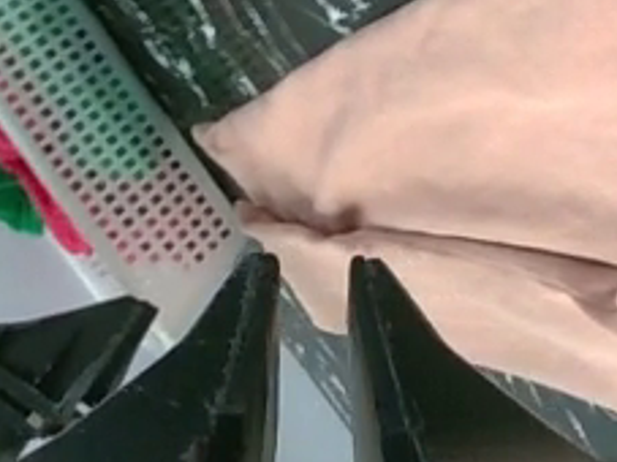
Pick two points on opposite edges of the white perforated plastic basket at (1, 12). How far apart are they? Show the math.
True size ≈ 9.6 cm
Edge pixels: (25, 158), (134, 77)
Size in pixels = sqrt((134 - 25)^2 + (158 - 77)^2) = 136 px
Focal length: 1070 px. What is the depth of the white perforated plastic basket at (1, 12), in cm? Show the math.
Depth = focal length * true size / size in pixels = 1070 * 9.6 / 136 = 75.5 cm
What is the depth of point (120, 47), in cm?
77.4
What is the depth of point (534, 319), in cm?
46.2
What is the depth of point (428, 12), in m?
0.390
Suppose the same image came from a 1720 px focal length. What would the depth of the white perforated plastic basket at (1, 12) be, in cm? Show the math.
Depth = focal length * true size / size in pixels = 1720 * 9.6 / 136 = 121.4 cm
